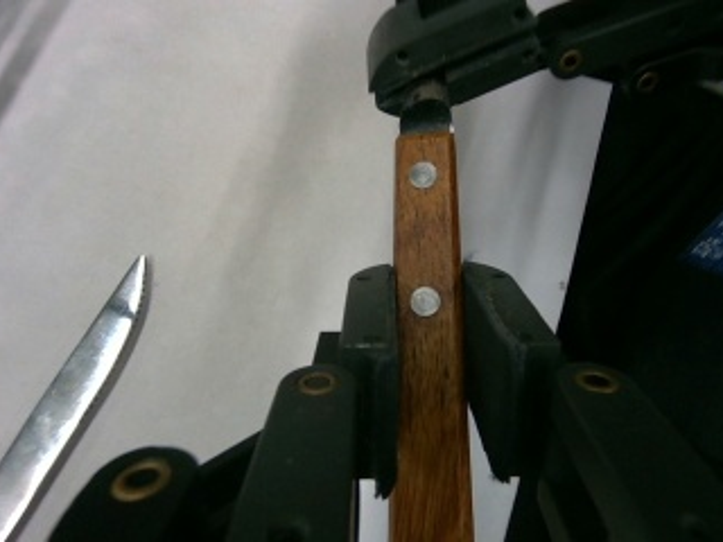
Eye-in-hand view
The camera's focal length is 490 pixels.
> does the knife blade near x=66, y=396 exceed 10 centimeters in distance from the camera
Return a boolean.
true
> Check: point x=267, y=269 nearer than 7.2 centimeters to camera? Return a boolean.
false
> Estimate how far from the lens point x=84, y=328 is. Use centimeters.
Close to 16.9 centimeters.
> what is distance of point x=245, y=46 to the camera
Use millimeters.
It's roughly 196 millimeters from the lens.
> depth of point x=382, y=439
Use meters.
About 0.071 meters.
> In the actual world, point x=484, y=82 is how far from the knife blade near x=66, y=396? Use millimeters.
Looks like 159 millimeters.
